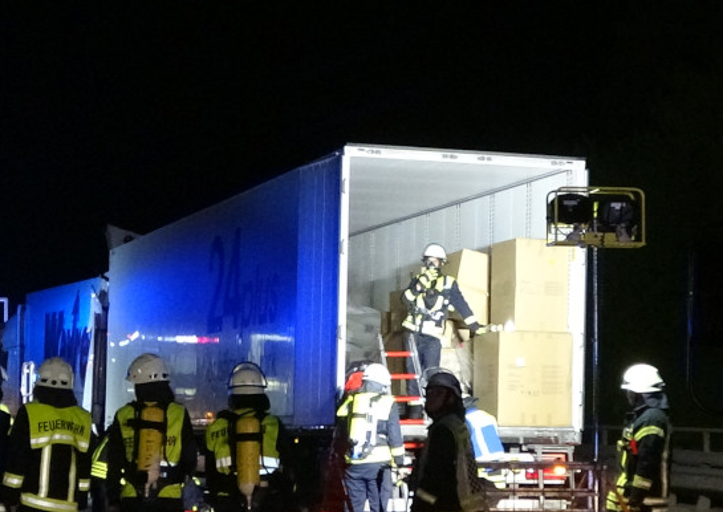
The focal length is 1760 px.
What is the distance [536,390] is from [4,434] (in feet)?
18.3

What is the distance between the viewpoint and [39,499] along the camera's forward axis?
11181 millimetres

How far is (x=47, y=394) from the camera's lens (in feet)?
37.3

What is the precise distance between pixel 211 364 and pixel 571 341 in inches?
216

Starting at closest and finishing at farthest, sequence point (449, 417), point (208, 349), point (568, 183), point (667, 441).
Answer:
point (449, 417), point (667, 441), point (568, 183), point (208, 349)

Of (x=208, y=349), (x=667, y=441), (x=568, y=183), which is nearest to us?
(x=667, y=441)

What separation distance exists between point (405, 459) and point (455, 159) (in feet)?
9.21

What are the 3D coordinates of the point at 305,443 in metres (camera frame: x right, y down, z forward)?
(-0.53, 1.78, 16.62)

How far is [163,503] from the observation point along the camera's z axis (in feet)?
37.2

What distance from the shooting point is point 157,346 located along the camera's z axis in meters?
23.1

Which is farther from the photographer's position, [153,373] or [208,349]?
[208,349]

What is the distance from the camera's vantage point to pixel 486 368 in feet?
52.0

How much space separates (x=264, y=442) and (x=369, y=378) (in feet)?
13.2

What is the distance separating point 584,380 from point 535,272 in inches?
42.3

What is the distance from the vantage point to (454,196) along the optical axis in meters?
16.7

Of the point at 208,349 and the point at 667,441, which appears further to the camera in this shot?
the point at 208,349

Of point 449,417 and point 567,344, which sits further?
point 567,344

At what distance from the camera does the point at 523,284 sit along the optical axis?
1553cm

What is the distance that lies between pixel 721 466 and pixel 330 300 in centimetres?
1274

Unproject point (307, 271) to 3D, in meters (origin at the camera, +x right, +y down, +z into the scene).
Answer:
(-0.49, 0.14, 15.89)

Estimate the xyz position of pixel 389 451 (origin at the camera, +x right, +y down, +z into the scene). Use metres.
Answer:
(0.24, 1.71, 15.28)

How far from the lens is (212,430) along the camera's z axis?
11361 mm

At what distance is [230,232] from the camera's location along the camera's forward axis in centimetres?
1897
